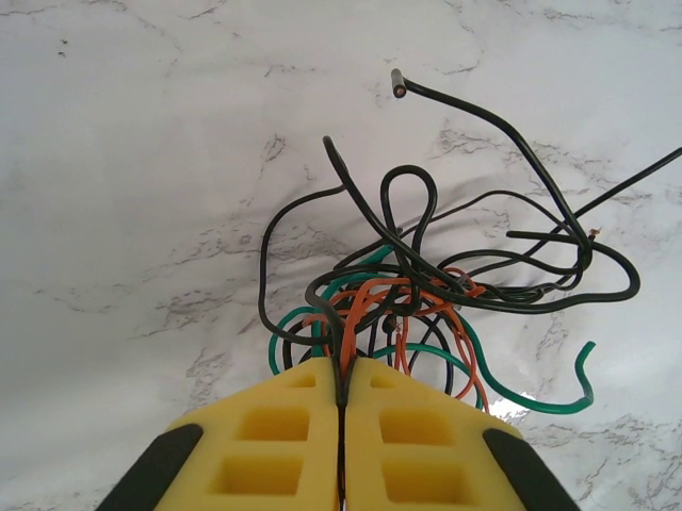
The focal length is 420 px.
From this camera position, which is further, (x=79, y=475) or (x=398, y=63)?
(x=398, y=63)

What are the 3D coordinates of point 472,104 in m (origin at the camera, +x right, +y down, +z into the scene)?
(0.067, -0.075, 0.208)

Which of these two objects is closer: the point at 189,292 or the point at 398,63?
the point at 189,292

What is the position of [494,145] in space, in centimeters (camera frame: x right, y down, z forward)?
(7.9, -5.6, 21.1)

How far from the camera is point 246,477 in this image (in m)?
0.060

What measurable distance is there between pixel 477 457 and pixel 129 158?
17.9cm

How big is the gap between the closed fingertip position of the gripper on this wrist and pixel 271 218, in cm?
10.8

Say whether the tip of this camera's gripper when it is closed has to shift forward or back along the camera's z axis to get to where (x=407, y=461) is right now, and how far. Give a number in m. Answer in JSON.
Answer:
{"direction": "back", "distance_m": 0.037}

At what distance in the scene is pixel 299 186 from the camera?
19.2cm

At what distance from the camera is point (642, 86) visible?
230 millimetres

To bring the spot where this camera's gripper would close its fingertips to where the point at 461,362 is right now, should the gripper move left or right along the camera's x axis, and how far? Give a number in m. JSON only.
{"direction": "right", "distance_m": 0.054}

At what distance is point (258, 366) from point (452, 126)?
0.487 feet

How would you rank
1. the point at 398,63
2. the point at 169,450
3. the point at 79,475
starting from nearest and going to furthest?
the point at 169,450 → the point at 79,475 → the point at 398,63

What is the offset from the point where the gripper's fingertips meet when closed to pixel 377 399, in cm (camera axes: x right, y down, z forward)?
(0.6, -0.4, -2.3)

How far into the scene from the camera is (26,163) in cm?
17.2

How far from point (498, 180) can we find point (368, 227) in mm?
73

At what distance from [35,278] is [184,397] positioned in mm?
78

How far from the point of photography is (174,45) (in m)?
0.187

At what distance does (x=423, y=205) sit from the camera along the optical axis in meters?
0.201

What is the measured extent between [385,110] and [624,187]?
13.7 centimetres

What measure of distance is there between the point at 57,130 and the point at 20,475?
0.461 feet

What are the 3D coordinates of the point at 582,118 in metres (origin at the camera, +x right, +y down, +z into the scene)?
(0.131, -0.073, 0.222)

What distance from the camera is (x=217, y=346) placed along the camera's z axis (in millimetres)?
180

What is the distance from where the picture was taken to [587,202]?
8.58 inches

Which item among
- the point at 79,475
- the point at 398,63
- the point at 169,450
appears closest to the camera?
the point at 169,450

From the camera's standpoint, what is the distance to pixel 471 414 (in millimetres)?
68
